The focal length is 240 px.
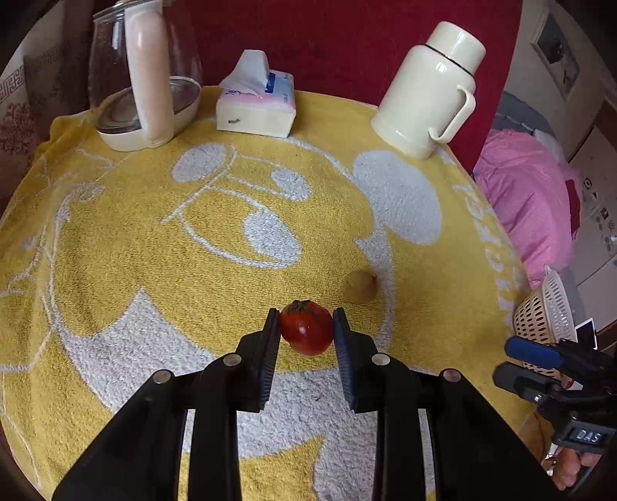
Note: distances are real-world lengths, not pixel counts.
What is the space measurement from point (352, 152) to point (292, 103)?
0.344ft

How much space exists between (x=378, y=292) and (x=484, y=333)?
159mm

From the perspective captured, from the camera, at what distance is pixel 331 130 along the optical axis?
12.22 inches

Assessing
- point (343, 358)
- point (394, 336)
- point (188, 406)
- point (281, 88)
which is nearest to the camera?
point (188, 406)

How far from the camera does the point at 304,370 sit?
0.505ft

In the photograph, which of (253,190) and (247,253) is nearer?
(247,253)

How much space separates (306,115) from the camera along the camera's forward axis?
0.316 m

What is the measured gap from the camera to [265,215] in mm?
204

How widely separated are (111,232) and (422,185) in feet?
1.231

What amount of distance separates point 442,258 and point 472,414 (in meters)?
0.233

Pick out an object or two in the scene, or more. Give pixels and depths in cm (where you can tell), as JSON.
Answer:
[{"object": "tissue pack", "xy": [256, 104], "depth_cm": 22.7}, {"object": "pink bedcover", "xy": [540, 204]}, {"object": "red tomato", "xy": [306, 330], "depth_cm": 11.0}, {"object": "brown kiwi", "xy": [361, 286], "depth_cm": 19.4}, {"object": "glass kettle", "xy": [142, 77]}, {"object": "yellow towel", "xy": [154, 270], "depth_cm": 15.7}]

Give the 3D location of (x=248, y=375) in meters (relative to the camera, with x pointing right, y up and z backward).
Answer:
(-0.020, -0.042, -0.072)

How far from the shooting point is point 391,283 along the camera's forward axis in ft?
0.687

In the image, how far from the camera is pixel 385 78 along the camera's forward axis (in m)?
0.646

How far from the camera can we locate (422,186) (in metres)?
0.299

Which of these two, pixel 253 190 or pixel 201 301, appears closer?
pixel 201 301

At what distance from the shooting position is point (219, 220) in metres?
0.190

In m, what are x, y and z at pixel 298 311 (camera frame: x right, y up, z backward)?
(-0.004, -0.028, -0.113)
